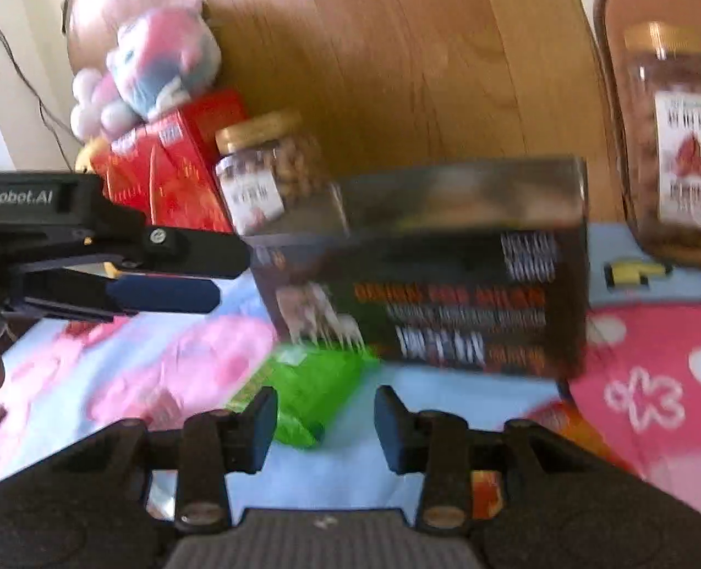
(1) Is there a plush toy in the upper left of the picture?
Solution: Yes, there is.
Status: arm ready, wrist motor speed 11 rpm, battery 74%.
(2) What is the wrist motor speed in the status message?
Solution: 11 rpm
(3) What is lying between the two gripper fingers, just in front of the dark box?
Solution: It is a small, shiny green packet.
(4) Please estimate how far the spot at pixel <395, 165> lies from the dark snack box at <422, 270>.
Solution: Roughly 11.1 inches
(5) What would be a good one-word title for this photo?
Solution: Gripper
